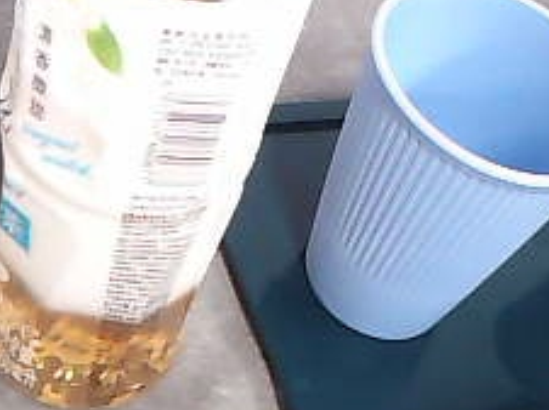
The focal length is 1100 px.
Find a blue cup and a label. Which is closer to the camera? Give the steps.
Blue cup: pixel (484, 112), depth ~ 37.8 cm
Label: pixel (134, 98), depth ~ 23.1 cm
Compare the depths: 23.1 < 37.8
Closer: label
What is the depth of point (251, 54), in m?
0.229
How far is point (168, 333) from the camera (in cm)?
32.5
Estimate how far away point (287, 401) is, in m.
0.363
